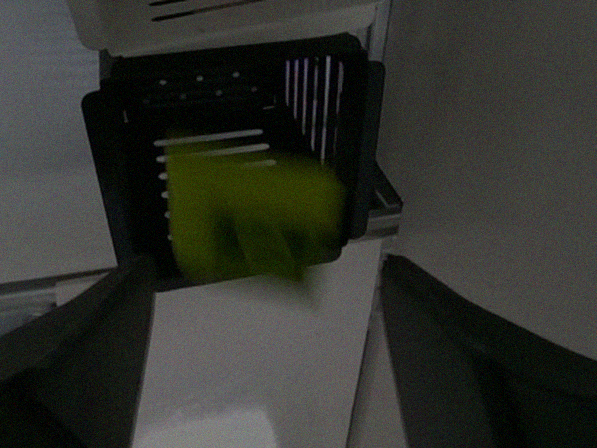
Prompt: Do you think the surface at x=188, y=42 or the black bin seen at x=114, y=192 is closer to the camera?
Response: I'd say the surface at x=188, y=42.

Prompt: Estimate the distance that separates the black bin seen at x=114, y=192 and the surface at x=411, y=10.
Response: I'd say 19.2 cm.

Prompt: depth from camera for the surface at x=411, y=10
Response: It's 28.8 cm away.

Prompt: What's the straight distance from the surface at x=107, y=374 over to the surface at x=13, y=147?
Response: Somewhere around 19.3 cm.

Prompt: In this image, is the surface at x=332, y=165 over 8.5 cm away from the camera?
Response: Yes.

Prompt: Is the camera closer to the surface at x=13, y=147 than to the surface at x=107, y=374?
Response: No.

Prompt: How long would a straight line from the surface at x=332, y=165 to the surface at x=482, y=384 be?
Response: Somewhere around 13.6 cm.

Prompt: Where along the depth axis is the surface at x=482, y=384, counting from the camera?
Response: I'd say 8.2 cm.

